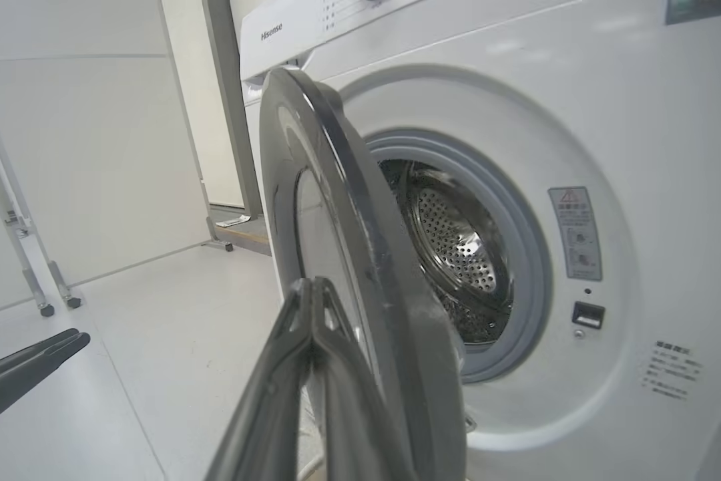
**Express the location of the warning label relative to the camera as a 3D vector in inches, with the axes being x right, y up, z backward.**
(8.8, 2.1, -11.2)

